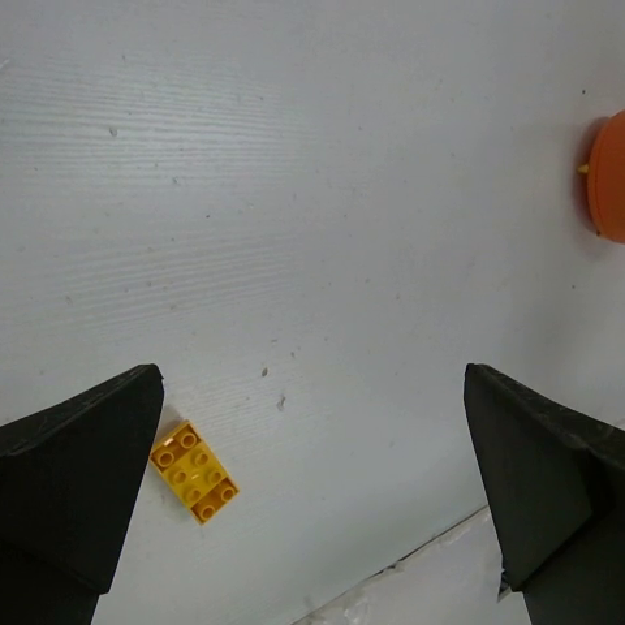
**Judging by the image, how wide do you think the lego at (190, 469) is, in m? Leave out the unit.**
0.030

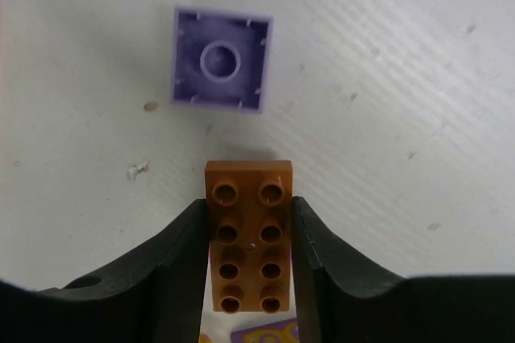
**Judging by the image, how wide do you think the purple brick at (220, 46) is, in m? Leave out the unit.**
0.031

